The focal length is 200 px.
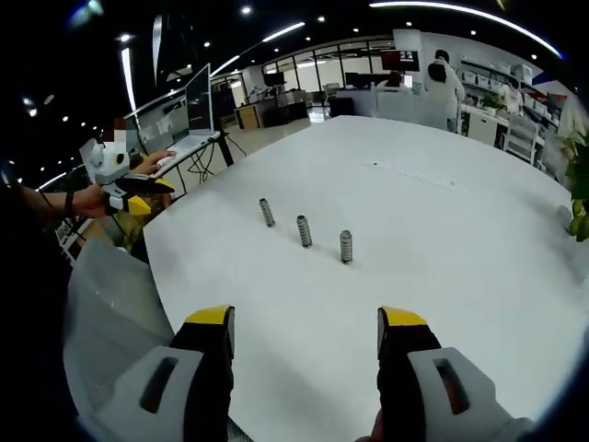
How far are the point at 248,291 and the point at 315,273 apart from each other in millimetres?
101

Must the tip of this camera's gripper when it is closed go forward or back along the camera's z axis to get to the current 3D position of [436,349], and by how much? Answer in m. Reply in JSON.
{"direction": "back", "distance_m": 0.073}

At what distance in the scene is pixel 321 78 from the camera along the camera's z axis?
4.618 meters

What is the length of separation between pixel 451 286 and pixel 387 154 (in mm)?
455

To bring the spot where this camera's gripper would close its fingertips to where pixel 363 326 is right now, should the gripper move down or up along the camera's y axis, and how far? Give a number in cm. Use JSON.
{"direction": "down", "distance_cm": 5.9}

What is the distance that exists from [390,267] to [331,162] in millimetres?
378

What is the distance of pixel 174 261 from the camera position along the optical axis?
1.132ft

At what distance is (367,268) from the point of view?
0.865 ft

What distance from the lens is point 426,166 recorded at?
454mm

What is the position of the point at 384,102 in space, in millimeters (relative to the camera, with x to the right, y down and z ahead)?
(499, -749, 953)

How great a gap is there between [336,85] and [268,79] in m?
1.992

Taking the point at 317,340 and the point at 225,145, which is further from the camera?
the point at 225,145

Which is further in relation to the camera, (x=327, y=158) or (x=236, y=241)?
(x=327, y=158)

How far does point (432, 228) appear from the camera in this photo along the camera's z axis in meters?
0.290

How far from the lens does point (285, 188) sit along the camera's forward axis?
0.472 m

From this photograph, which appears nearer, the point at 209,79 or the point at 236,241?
the point at 236,241

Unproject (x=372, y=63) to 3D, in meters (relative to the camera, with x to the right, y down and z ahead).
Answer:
(1.919, -4.465, 3.753)

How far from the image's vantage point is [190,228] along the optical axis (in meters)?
0.424

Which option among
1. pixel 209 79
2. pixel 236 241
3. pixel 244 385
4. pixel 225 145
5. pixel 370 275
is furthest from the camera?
pixel 225 145

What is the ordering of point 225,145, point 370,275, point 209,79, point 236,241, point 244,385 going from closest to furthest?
point 244,385 < point 370,275 < point 236,241 < point 209,79 < point 225,145

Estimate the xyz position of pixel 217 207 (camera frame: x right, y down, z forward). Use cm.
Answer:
(-22.0, -4.4, 47.1)

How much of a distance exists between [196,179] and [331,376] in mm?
3109

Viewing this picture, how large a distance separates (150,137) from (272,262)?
6.185 meters

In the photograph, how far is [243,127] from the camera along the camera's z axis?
4.703 m

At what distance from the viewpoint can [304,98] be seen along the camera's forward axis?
4.665 metres

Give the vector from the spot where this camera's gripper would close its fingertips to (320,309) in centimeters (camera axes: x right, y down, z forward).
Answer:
(1.9, 4.6, 10.5)

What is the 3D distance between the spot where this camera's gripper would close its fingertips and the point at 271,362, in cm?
12.3
